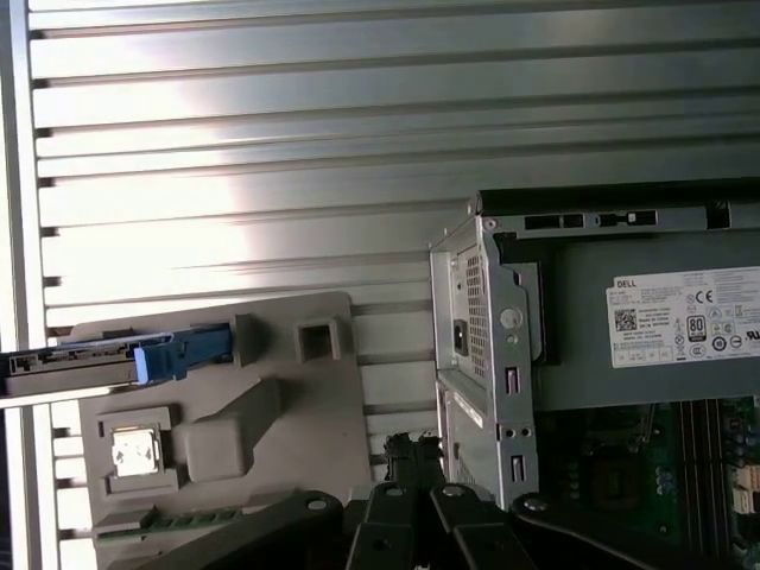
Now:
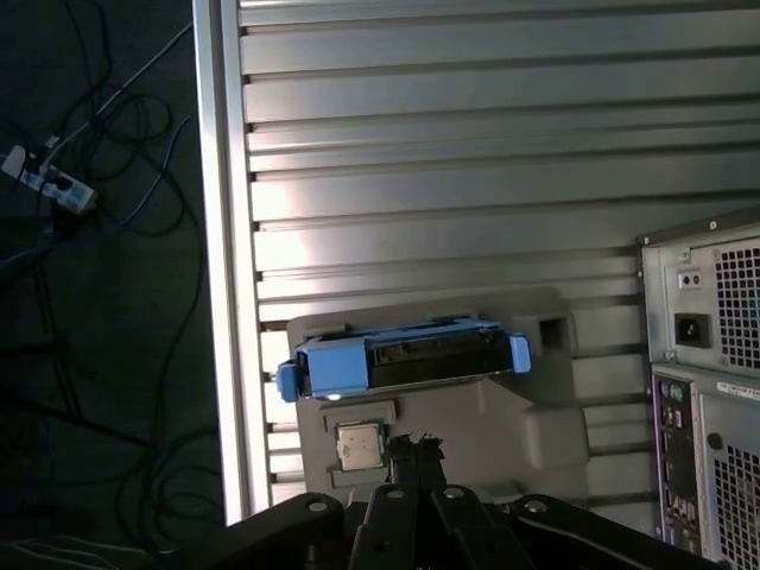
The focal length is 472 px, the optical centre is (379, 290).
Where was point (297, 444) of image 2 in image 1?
[80, 450]
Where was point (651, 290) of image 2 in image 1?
[439, 295]
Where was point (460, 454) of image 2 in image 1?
hidden
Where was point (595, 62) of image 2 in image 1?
[391, 64]
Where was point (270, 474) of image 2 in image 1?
[57, 481]
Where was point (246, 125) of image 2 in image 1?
[36, 130]
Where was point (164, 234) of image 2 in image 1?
hidden
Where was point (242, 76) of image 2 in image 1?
[33, 80]
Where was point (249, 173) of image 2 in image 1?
[40, 179]
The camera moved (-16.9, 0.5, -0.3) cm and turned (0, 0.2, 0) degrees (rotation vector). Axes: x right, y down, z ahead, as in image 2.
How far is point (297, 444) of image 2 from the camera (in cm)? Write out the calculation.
Same point in image 1: (80, 450)
Lens distortion: small
Without the rotation = (80, 450) rotated by (0, -0.2, 0) degrees = (78, 450)
Disparity in x = 78 - 297 = -219 px
Pixels from centre = 78 - 379 = -301 px
Depth = (focal length * move right - pixels from centre * move ahead) / disparity = (472 * (-16.9) - (-301) * (-0.3)) / (-219) = (-7976.8 - 90.3) / (-219) = -8067.1 / (-219) = 36.8 cm
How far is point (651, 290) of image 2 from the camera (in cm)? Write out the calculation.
Same point in image 1: (439, 295)
Lens distortion: small
Without the rotation = (439, 295) rotated by (0, -0.2, 0) degrees = (437, 295)
Disparity in x = 437 - 651 = -214 px
Pixels from centre = 437 - 379 = 58 px
Depth = (focal length * move right - pixels from centre * move ahead) / disparity = (472 * (-16.9) - 58 * (-0.3)) / (-214) = (-7976.8 - (-17.4)) / (-214) = -7959.4 / (-214) = 37.2 cm
